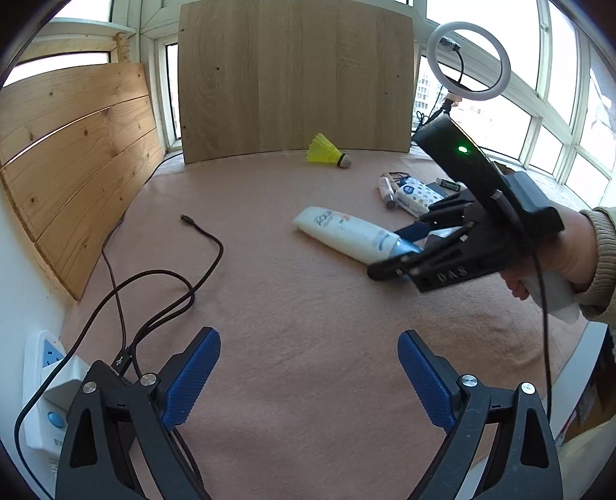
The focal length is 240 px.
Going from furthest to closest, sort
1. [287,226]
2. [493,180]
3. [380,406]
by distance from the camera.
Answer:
[287,226], [380,406], [493,180]

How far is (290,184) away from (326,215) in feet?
0.423

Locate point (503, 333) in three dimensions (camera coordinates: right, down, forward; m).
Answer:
(0.202, 0.074, 0.177)

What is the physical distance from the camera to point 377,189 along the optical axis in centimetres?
36.1

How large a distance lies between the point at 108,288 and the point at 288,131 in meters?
0.446

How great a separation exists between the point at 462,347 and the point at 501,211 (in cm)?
12.3

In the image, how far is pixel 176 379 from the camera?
68 millimetres

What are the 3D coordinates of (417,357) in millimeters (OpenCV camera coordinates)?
(46, 41, 88)

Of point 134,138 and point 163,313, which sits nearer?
point 163,313

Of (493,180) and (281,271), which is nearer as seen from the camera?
(493,180)

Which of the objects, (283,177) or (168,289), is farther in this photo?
(283,177)

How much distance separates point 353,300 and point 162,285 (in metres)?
0.188

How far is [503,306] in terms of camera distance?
200mm

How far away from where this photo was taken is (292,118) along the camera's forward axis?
441 millimetres

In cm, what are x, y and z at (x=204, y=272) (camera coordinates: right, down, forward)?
(-10.6, 1.1, 22.2)

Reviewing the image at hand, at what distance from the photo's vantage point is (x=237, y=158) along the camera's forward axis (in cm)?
44.6

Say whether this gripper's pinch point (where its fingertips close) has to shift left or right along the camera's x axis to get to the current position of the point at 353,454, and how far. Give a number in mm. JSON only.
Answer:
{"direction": "right", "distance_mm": 29}

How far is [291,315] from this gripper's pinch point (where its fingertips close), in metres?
0.066

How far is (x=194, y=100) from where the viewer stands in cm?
36.4

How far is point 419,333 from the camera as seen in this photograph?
183mm

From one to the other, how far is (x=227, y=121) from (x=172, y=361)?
48.8 centimetres

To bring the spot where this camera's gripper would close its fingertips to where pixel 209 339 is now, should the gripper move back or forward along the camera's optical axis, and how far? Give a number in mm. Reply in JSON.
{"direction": "back", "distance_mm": 33}

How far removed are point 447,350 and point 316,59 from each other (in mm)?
559

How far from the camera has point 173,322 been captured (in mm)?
180

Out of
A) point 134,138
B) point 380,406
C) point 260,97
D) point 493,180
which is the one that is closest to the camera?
point 493,180

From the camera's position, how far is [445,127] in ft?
0.362

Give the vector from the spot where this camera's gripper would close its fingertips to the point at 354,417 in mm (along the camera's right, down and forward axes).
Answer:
(31, 72, 5)
